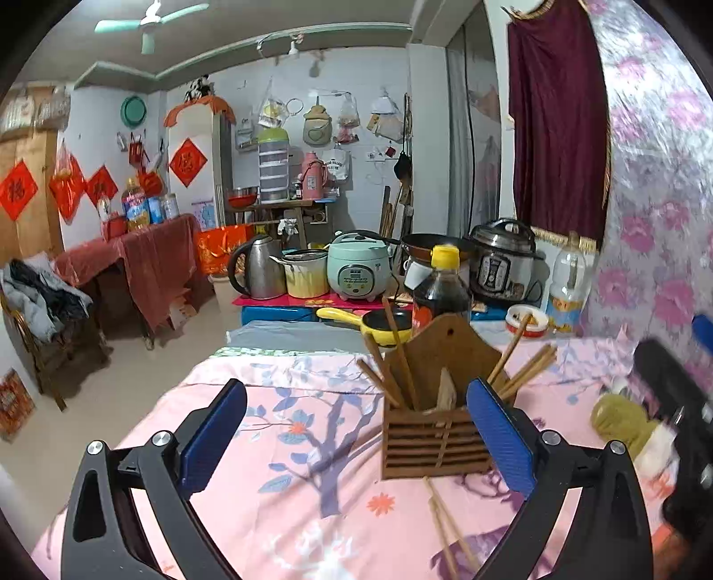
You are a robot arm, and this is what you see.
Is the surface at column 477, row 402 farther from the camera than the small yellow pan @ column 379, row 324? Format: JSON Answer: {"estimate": false}
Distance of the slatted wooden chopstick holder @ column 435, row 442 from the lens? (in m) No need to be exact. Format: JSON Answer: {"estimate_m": 0.27}
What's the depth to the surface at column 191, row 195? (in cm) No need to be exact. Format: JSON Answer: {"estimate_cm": 190}
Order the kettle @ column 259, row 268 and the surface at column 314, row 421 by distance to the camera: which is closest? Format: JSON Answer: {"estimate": "surface at column 314, row 421"}
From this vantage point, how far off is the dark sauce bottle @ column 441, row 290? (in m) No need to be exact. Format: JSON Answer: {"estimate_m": 0.31}
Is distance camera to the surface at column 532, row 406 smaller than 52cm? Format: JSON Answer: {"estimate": true}
